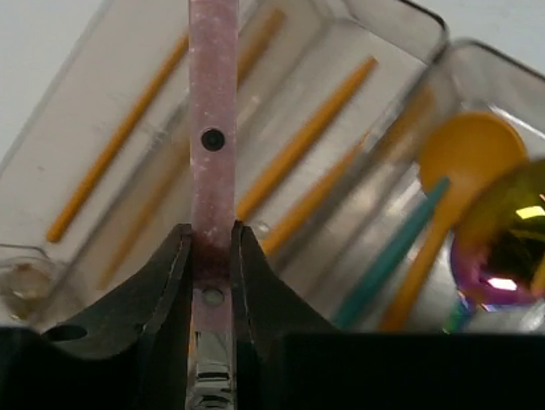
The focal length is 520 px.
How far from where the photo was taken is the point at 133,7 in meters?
0.267

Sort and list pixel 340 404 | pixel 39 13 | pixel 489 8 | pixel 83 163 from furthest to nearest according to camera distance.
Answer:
pixel 39 13
pixel 83 163
pixel 489 8
pixel 340 404

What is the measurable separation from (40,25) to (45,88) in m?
0.053

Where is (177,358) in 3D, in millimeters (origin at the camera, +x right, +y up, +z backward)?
(-18, -29, -100)

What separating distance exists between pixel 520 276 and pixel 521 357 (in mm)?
175

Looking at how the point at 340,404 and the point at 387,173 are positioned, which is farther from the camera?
the point at 387,173

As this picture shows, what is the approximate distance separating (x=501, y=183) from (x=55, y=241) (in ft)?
0.839

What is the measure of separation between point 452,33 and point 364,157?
7.0cm

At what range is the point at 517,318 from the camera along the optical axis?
0.699 feet

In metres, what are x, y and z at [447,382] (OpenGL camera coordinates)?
(0.011, -0.011, -0.033)

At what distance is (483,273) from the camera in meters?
0.200

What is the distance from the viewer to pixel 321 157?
25.8cm

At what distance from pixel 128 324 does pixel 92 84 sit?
0.756ft

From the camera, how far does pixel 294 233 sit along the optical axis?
255mm

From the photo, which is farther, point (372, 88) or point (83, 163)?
point (83, 163)

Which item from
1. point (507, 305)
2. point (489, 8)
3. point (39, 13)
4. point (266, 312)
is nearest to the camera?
point (266, 312)

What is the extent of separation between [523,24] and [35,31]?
32.1 centimetres

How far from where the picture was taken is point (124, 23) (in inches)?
10.57

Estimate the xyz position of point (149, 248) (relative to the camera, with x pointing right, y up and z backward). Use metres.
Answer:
(-0.068, -0.024, -0.287)

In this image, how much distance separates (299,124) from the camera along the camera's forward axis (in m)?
0.265

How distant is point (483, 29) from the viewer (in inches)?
9.29

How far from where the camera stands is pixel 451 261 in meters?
0.217
